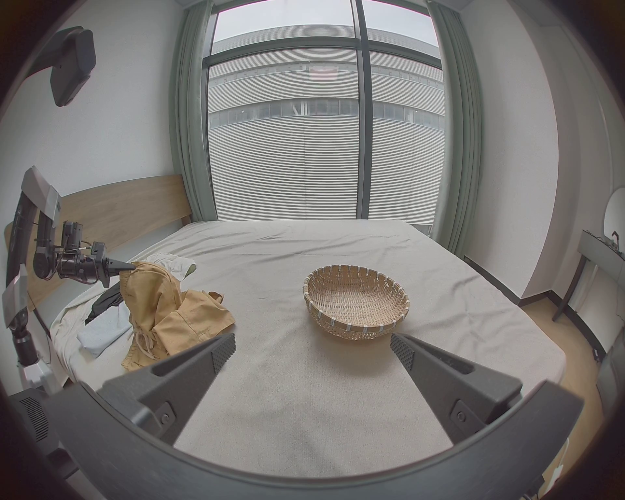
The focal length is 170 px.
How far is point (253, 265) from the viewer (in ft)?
2.271

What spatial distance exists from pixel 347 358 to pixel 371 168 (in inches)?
53.63

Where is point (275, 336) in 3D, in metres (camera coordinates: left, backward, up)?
(0.089, -0.378, -0.208)

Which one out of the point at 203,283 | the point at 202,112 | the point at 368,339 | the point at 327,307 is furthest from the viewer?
the point at 202,112

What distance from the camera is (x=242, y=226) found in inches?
48.61

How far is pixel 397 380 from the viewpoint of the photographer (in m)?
0.259

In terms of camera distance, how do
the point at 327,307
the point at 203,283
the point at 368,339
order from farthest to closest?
the point at 203,283
the point at 327,307
the point at 368,339

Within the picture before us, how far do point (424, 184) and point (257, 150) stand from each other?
149.0cm

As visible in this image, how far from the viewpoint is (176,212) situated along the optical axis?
3.954 ft

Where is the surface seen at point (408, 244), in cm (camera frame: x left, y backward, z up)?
(-54.4, -87.1, 3.3)

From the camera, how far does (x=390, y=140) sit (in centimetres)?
114.5

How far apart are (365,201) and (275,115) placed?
1.071 m

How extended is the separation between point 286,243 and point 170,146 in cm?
149.0

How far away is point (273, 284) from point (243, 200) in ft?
3.853

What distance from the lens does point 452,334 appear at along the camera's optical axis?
1.071 feet

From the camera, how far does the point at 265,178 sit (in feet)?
4.566

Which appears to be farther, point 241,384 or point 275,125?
point 275,125

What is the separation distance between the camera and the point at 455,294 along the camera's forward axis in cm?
46.6

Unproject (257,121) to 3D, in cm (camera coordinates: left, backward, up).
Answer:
(47.1, -119.2, 111.3)

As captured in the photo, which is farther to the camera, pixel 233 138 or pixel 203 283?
pixel 233 138

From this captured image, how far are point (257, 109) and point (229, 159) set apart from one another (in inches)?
20.31

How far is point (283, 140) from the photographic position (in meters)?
1.264

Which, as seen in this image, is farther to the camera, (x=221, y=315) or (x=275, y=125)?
(x=275, y=125)
